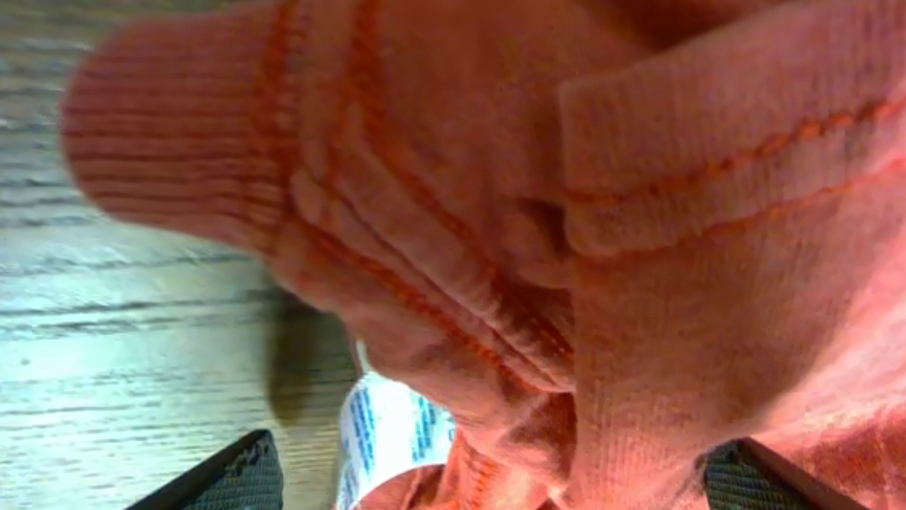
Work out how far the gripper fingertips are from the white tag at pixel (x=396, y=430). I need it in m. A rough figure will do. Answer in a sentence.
The Euclidean distance from the gripper fingertips to the white tag at pixel (x=396, y=430) is 0.02 m.
